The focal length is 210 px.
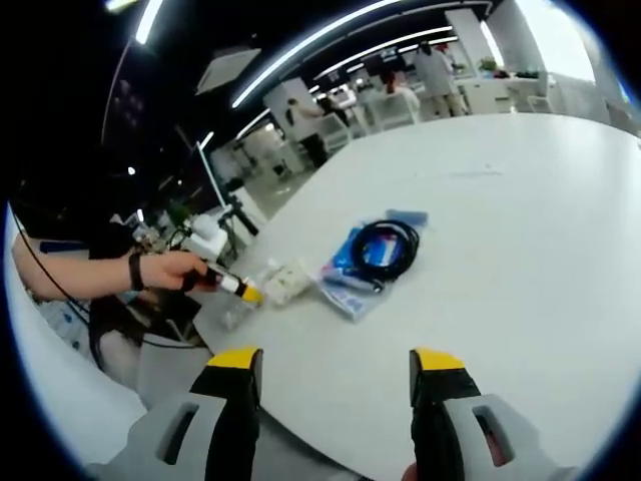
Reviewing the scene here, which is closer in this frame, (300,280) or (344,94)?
(300,280)

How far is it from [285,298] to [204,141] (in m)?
5.180

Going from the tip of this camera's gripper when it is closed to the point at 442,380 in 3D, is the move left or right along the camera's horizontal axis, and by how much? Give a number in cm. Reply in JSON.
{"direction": "right", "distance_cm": 3.6}

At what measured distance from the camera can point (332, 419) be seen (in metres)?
0.191

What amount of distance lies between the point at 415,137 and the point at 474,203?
53.8 cm

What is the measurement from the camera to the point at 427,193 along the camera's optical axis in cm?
41.9

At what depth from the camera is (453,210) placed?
13.49 inches

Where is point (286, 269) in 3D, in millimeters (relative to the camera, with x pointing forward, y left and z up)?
(371, 77, -35)

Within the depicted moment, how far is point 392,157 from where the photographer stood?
2.166 feet

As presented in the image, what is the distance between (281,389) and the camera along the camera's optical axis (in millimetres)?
250

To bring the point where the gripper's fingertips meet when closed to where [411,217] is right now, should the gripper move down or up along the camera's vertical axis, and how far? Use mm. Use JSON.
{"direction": "up", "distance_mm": 110}

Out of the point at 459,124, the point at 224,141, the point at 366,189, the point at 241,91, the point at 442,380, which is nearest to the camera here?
the point at 442,380

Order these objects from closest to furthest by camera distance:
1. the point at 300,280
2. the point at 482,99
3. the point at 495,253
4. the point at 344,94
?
1. the point at 495,253
2. the point at 300,280
3. the point at 482,99
4. the point at 344,94

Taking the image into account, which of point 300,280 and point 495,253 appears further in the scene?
point 300,280

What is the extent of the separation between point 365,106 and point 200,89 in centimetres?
263.3

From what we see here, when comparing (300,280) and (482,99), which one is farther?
(482,99)

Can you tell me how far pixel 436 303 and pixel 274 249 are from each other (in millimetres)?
443

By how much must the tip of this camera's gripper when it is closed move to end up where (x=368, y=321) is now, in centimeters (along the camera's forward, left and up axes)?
(14.9, -4.0, -4.3)

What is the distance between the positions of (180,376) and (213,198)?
0.530 m

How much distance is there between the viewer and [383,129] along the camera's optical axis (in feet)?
7.330

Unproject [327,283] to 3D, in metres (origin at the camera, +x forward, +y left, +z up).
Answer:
(0.341, 0.005, -0.054)

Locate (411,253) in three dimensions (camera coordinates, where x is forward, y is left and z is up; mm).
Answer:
(300, -120, -5)

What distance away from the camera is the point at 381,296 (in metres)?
0.292

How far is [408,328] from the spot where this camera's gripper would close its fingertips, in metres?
0.147

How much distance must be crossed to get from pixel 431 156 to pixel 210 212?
75.4 centimetres

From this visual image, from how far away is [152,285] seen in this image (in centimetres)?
26.1

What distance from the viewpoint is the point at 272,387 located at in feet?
0.848
